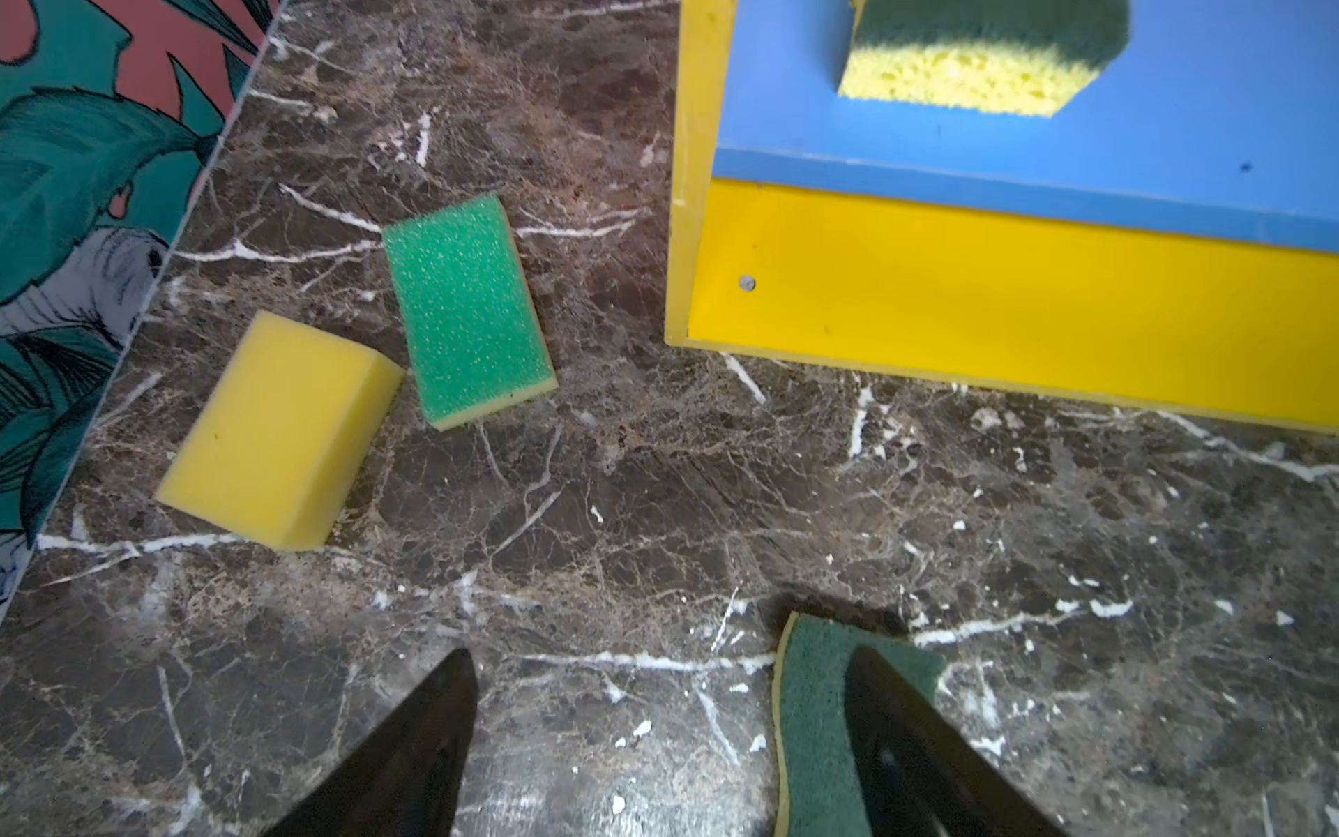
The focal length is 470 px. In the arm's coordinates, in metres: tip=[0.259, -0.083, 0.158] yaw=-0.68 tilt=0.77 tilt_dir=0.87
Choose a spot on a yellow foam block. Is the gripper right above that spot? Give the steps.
Yellow foam block: pixel (262, 472)
Where the gripper would land: (644, 607)
Gap right in the picture ≈ -0.184 m
Gap up in the picture ≈ 0.060 m
Picture right, in the arm's axes = (cos(yaw), sin(yaw)) = (cos(-0.68), sin(-0.68)) = (0.778, -0.629)
Picture up, in the arm's axes = (-sin(yaw), cos(yaw)) = (0.629, 0.778)
Move = gap right × picture right + gap up × picture up = -0.184 × (0.778, -0.629) + 0.060 × (0.629, 0.778) = (-0.105, 0.162) m
Target = tip + move = (0.259, -0.083) + (-0.105, 0.162) = (0.154, 0.079) m
Length of the move = √((-0.105)² + 0.162²) = 0.193 m
Lined up (within 0.02 m)? 0.193 ≥ 0.02, so no
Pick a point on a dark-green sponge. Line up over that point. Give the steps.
Dark-green sponge: pixel (820, 782)
Where the gripper would land: (644, 607)
Gap right in the picture ≈ 0.075 m
Gap up in the picture ≈ -0.062 m
Picture right, in the arm's axes = (cos(yaw), sin(yaw)) = (cos(-0.68), sin(-0.68)) = (0.778, -0.629)
Picture up, in the arm's axes = (-sin(yaw), cos(yaw)) = (0.629, 0.778)
Move = gap right × picture right + gap up × picture up = 0.075 × (0.778, -0.629) + (-0.062) × (0.629, 0.778) = (0.019, -0.095) m
Target = tip + move = (0.259, -0.083) + (0.019, -0.095) = (0.278, -0.178) m
Length of the move = √(0.019² + (-0.095)²) = 0.097 m
Lined up already (within 0.02 m)? 0.097 ≥ 0.02, so no
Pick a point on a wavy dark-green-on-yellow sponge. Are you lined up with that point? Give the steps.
Wavy dark-green-on-yellow sponge: pixel (997, 56)
Where the gripper would land: (644, 607)
Gap right in the picture ≈ 0.091 m
Gap up in the picture ≈ 0.139 m
Picture right, in the arm's axes = (cos(yaw), sin(yaw)) = (cos(-0.68), sin(-0.68)) = (0.778, -0.629)
Picture up, in the arm's axes = (-sin(yaw), cos(yaw)) = (0.629, 0.778)
Move = gap right × picture right + gap up × picture up = 0.091 × (0.778, -0.629) + 0.139 × (0.629, 0.778) = (0.158, 0.051) m
Target = tip + move = (0.259, -0.083) + (0.158, 0.051) = (0.417, -0.032) m
Length of the move = √(0.158² + 0.051²) = 0.166 m
Lined up (within 0.02 m)? 0.166 ≥ 0.02, so no
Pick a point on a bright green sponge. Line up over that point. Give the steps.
Bright green sponge: pixel (467, 309)
Where the gripper would land: (644, 607)
Gap right in the picture ≈ -0.098 m
Gap up in the picture ≈ 0.146 m
Picture right, in the arm's axes = (cos(yaw), sin(yaw)) = (cos(-0.68), sin(-0.68)) = (0.778, -0.629)
Picture up, in the arm's axes = (-sin(yaw), cos(yaw)) = (0.629, 0.778)
Move = gap right × picture right + gap up × picture up = -0.098 × (0.778, -0.629) + 0.146 × (0.629, 0.778) = (0.016, 0.175) m
Target = tip + move = (0.259, -0.083) + (0.016, 0.175) = (0.275, 0.092) m
Length of the move = √(0.016² + 0.175²) = 0.176 m
Lined up already (within 0.02 m)? 0.176 ≥ 0.02, so no
